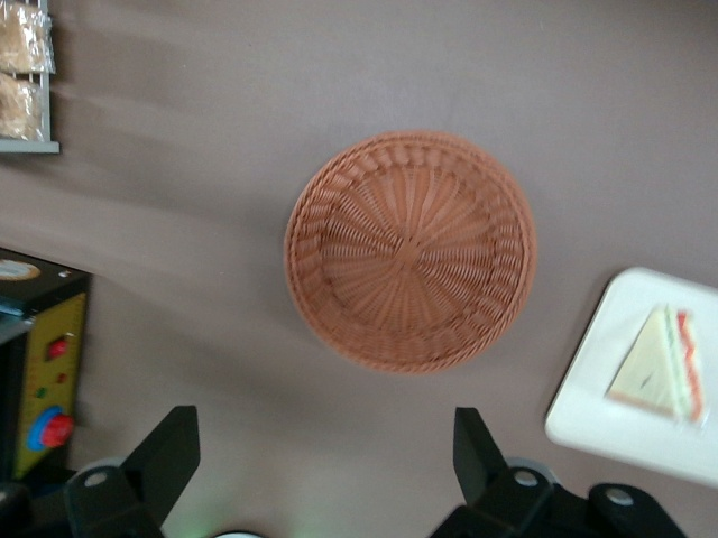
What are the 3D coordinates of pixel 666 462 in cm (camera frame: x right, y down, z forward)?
(44.7, 27.5, 63.5)

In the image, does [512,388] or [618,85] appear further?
[512,388]

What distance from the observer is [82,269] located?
584mm

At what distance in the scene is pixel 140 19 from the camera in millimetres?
501

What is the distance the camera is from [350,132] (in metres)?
0.53

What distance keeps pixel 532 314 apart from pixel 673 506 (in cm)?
39.1

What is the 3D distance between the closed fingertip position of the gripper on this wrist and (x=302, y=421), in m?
0.51

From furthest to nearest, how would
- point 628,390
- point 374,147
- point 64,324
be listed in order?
1. point 628,390
2. point 64,324
3. point 374,147

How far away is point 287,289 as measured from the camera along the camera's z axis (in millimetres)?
583

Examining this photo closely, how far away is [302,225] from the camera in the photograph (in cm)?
50.9

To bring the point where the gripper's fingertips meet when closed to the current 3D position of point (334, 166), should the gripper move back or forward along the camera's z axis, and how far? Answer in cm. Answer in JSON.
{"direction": "forward", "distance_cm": 31.8}

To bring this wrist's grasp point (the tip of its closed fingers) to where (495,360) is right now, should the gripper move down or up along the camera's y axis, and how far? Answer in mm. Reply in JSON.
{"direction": "down", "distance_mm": 66}

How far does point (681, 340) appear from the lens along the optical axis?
1.913 feet

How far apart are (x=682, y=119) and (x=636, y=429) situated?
1.385ft

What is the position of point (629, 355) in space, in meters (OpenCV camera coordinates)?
(0.366, 0.111, 0.591)

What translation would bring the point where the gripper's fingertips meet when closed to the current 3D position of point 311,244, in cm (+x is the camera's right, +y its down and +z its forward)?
(-5.0, -8.9, 37.3)

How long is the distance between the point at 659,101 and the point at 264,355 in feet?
1.93

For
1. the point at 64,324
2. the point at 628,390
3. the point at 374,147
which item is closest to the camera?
the point at 374,147

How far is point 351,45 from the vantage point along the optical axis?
0.50m

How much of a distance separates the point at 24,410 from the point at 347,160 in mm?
486

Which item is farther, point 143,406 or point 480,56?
point 143,406

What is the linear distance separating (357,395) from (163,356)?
0.28 m

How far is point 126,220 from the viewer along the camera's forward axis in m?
0.56

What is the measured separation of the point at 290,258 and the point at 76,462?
0.50 m

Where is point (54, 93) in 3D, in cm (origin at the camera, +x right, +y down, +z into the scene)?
(-37.3, -22.0, 52.5)

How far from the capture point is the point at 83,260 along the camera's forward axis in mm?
580

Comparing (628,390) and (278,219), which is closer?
(278,219)
